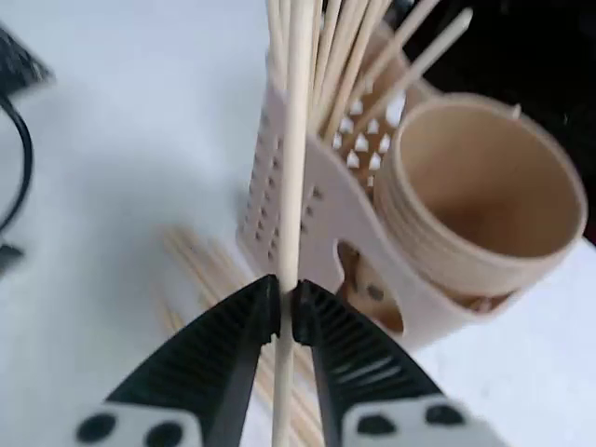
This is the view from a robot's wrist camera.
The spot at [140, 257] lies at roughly 12 in from the camera.
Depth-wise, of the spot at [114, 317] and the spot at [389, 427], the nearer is the spot at [389, 427].
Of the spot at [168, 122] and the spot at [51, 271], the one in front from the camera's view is the spot at [51, 271].
